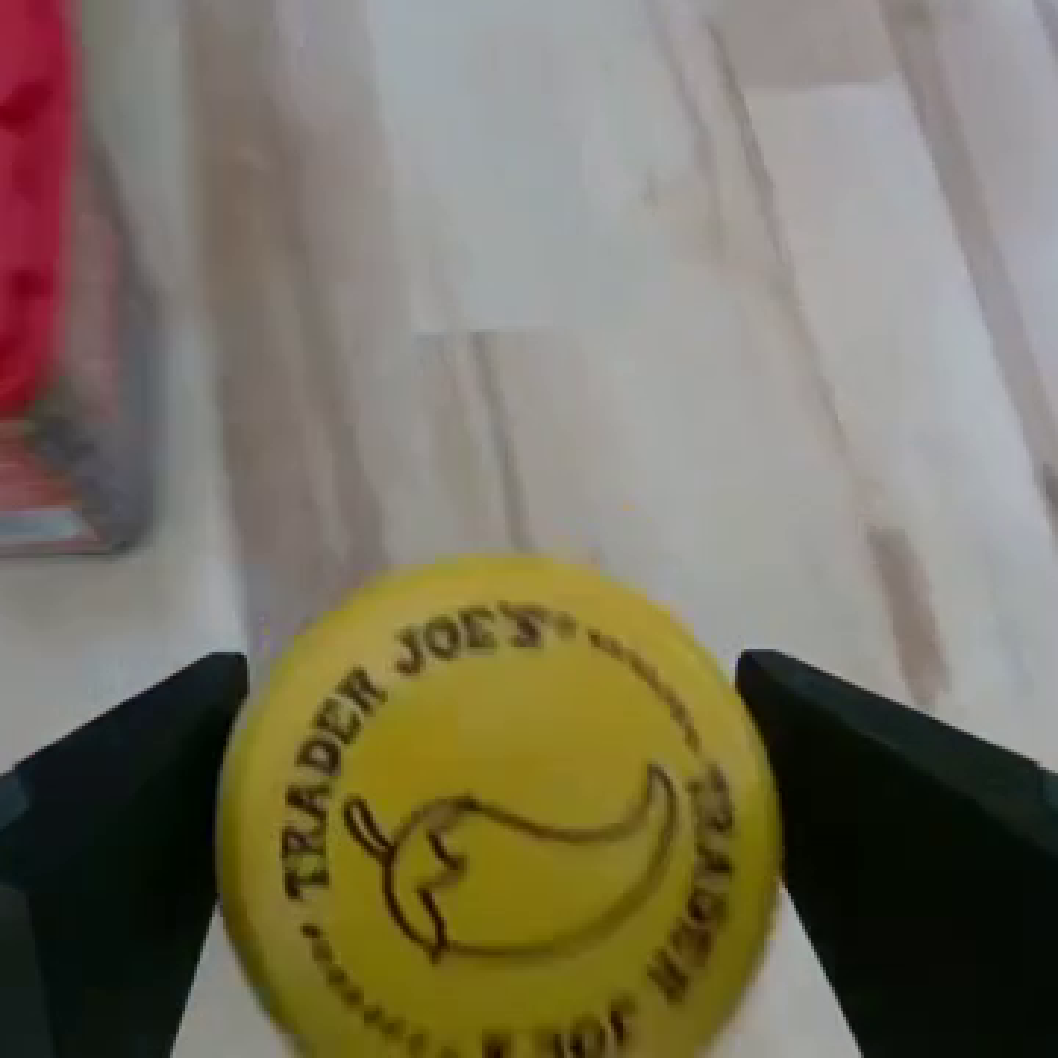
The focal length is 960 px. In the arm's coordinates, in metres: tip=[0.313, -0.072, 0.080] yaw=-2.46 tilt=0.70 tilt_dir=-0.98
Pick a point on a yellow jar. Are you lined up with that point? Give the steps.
Yellow jar: pixel (501, 824)
Going straight down, the gripper lands at: (506, 703)
Gap right in the image ~ -0.006 m
Gap up in the image ~ -0.015 m
Image right, in the arm's axes = (cos(yaw), sin(yaw)) = (cos(-2.46), sin(-2.46)) = (-0.777, -0.630)
Image up, in the arm's axes = (-sin(yaw), cos(yaw)) = (0.630, -0.777)
Move = gap right * image right + gap up * image up = -0.006 * (-0.777, -0.630) + (-0.015) * (0.630, -0.777) = (-0.005, 0.015) m
Goal = tip + move = (0.313, -0.072) + (-0.005, 0.015) = (0.308, -0.057) m
Distance to move = sqrt((-0.005)**2 + 0.015**2) = 0.016 m
Lined up (within 0.02 m)? 0.016 < 0.02, so yes
